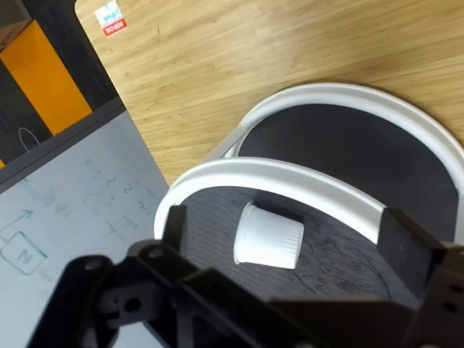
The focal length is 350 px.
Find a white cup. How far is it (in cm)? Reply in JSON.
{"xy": [269, 236], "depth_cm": 26.0}
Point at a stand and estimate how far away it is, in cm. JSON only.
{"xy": [296, 176], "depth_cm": 25.8}
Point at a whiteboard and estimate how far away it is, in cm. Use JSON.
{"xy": [54, 232], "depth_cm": 95.4}
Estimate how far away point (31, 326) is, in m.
0.875
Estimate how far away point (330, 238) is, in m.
0.271
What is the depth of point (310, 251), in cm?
29.3
